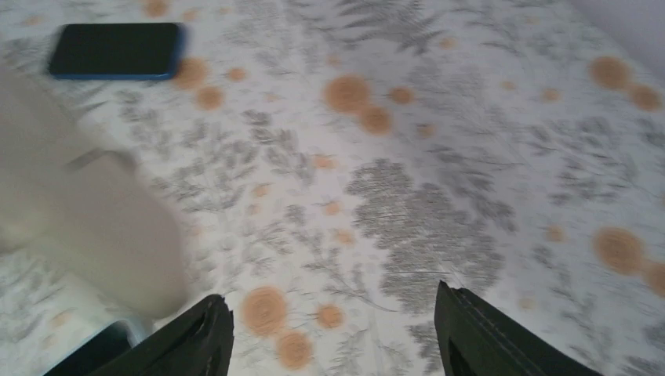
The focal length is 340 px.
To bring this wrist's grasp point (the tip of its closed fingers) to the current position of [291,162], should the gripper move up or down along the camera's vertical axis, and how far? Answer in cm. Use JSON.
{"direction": "up", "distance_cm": 6.1}

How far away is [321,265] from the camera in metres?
0.292

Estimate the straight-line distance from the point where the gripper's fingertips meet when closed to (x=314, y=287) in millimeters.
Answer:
199

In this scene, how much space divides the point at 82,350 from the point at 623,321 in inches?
17.22

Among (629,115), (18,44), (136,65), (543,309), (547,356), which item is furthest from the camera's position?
(18,44)

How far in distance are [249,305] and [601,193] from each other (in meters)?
0.327

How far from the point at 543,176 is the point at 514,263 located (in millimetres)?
88

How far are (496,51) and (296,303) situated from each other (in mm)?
322

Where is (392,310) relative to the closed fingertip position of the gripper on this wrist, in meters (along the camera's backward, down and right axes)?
(-0.184, 0.065, 0.047)

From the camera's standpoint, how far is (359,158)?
32.1 cm

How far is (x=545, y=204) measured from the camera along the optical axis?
30.0 cm

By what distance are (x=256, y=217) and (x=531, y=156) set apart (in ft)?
0.862

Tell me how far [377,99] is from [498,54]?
138 millimetres

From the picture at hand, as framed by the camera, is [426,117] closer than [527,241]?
No

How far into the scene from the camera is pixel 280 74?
0.353 m

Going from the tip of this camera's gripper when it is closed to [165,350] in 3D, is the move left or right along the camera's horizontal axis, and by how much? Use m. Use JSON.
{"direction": "left", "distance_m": 0.034}

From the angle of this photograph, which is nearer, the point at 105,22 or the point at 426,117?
the point at 426,117

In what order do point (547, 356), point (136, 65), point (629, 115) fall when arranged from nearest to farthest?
point (547, 356) → point (629, 115) → point (136, 65)

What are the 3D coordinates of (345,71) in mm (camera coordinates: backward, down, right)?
(-351, -125, 12)

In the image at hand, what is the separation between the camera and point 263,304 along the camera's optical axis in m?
0.285

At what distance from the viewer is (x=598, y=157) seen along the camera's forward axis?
12.20 inches

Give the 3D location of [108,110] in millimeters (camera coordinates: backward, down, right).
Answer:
(-351, -85, -237)

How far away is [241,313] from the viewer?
28.4cm

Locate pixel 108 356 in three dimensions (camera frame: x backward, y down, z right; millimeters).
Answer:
(-270, 134, -182)

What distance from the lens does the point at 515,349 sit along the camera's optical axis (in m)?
0.061

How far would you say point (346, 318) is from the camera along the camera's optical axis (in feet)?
0.914

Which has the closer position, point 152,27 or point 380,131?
point 380,131
